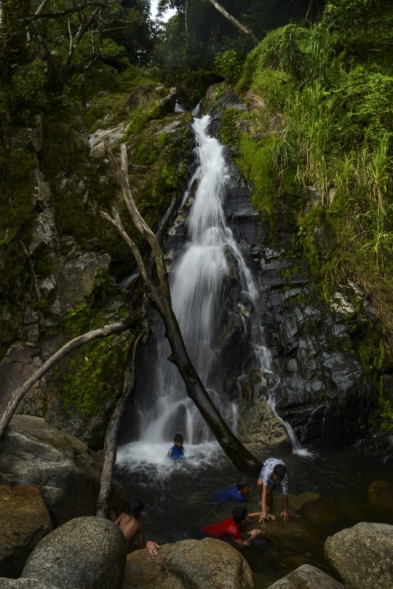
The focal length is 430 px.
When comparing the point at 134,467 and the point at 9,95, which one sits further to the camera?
the point at 9,95

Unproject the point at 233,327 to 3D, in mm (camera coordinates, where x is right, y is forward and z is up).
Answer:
(755, 8859, -673)

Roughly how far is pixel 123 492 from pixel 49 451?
1301 millimetres

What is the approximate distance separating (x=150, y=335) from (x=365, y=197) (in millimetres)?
5498

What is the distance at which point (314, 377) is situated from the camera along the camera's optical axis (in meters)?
8.10

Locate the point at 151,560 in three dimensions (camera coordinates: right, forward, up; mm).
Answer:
(-473, 4488, -2773)

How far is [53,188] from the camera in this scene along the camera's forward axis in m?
9.04

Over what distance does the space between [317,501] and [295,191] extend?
687 cm

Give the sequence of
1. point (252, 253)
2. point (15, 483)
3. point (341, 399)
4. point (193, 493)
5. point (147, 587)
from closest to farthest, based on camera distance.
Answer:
point (147, 587), point (15, 483), point (193, 493), point (341, 399), point (252, 253)

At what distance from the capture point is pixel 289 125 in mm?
11086

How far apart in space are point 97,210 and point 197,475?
19.5ft

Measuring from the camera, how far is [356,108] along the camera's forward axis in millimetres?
10656

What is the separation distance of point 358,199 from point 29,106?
721 centimetres

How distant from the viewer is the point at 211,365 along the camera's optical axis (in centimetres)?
859

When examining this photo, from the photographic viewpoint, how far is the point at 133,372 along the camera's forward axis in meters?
6.70

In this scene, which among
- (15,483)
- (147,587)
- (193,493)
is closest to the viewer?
(147,587)

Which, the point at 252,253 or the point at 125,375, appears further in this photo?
the point at 252,253

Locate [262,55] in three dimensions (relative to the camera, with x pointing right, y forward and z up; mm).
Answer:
(2257, 14773, 8179)

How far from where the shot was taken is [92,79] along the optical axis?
19.8 metres

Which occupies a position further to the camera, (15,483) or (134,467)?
(134,467)

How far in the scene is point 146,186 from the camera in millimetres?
11023

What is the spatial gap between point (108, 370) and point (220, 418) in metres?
2.21

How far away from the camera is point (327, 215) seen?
962cm
